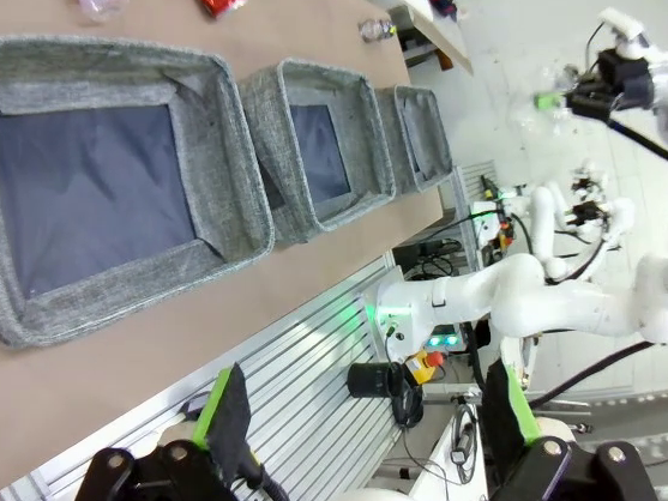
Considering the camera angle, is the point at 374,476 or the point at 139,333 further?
the point at 374,476

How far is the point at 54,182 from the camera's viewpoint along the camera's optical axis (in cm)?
32.5

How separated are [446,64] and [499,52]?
1.618 ft

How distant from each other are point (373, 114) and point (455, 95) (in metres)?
3.157

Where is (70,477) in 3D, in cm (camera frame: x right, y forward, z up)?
(-31.7, 40.1, -26.8)

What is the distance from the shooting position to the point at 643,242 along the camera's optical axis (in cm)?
299.2

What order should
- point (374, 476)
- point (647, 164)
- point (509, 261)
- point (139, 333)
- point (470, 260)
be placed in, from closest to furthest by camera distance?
point (139, 333) → point (509, 261) → point (374, 476) → point (470, 260) → point (647, 164)

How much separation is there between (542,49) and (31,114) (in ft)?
12.039

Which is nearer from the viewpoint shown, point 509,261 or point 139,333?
point 139,333

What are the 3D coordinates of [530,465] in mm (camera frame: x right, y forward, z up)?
(43, 81, -47)

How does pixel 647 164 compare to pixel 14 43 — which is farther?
pixel 647 164

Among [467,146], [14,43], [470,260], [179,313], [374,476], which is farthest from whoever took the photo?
[467,146]

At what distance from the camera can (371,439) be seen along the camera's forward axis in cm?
97.6

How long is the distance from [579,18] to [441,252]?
7.822 feet

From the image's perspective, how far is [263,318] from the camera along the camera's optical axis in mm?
532

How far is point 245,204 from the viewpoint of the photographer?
0.458 metres

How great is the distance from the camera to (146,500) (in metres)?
0.085

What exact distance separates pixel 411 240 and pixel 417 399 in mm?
1197

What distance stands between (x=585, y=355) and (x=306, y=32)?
387.6 centimetres

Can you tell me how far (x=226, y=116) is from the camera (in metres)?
0.443

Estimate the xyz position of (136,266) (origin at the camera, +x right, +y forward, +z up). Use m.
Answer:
(-0.190, 0.390, -0.015)

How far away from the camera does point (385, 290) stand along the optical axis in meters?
1.068

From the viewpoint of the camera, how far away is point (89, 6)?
1.112 feet
